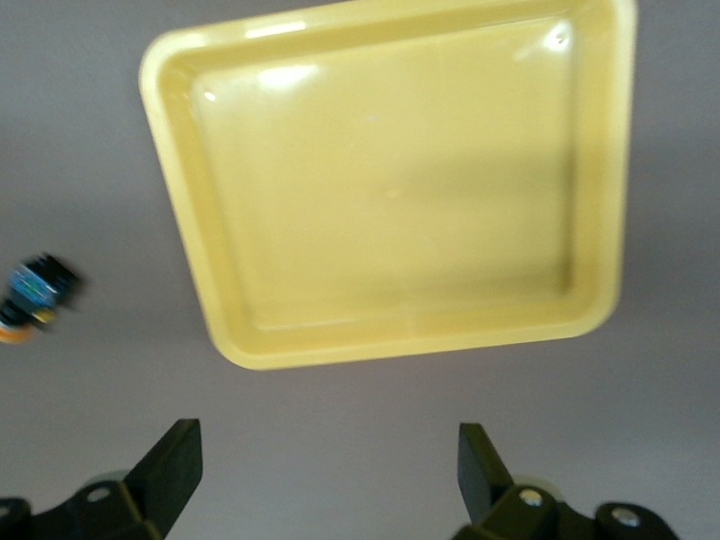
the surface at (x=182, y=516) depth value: 48 centimeters
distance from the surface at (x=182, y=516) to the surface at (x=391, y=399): 28 centimeters
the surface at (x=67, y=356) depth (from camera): 42 centimeters
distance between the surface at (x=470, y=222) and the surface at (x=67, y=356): 40 centimeters
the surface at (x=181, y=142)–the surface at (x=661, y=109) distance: 36 centimeters
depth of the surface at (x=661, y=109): 32 centimeters
